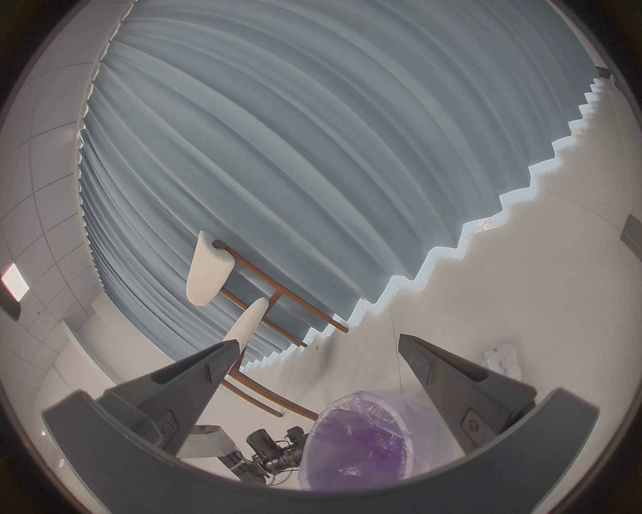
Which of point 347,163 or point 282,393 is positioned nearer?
point 347,163

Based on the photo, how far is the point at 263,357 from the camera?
1.29 metres

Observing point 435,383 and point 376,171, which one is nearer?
point 435,383

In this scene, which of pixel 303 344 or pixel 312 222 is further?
pixel 303 344

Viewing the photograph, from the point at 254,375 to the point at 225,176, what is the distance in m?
1.53

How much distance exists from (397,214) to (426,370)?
63.3cm

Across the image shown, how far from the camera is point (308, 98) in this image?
428 millimetres

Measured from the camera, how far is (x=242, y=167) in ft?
1.86

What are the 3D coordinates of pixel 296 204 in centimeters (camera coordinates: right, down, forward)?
(-9.1, -19.8, 63.1)

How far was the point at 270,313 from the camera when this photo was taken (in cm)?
95.5

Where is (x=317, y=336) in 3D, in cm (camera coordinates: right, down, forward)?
(-2.1, 48.0, 99.9)

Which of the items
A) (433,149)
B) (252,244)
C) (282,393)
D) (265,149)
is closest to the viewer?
(433,149)

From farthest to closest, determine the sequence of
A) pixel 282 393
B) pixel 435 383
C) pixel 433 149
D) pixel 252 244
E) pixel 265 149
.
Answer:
pixel 282 393
pixel 252 244
pixel 265 149
pixel 433 149
pixel 435 383

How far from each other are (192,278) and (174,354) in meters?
2.45

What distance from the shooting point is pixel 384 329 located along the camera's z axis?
25.54 inches

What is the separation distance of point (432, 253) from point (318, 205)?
1.718ft

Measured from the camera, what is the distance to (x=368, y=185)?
1.869 ft

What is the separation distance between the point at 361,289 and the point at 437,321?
1.083ft

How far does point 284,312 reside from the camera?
0.96 m

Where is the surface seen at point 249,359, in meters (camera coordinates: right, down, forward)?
(-0.646, 0.932, 1.371)

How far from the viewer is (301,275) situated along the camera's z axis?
76.5cm

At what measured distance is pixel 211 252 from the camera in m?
0.55

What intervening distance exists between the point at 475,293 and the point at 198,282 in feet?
3.61
